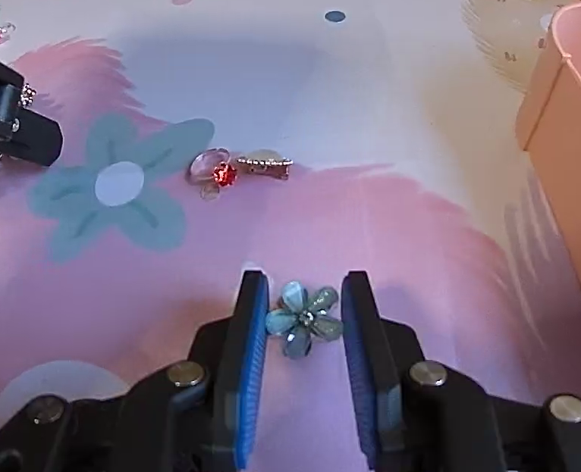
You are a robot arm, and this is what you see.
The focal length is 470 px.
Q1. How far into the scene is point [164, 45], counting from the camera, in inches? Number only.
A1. 8.4

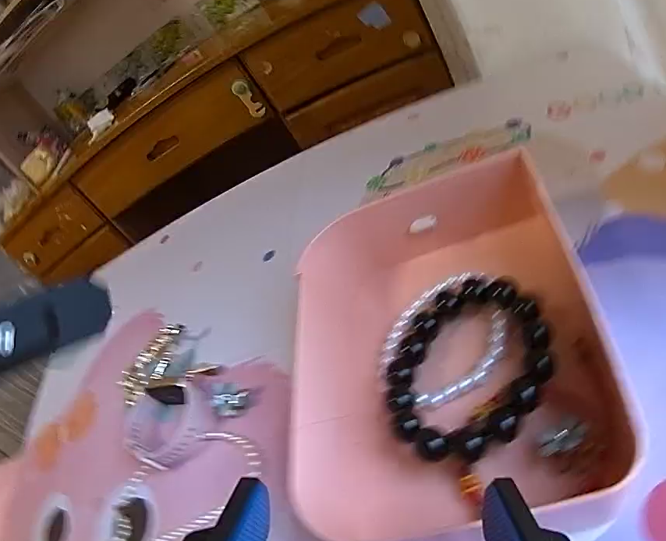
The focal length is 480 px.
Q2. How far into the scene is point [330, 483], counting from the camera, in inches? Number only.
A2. 7.2

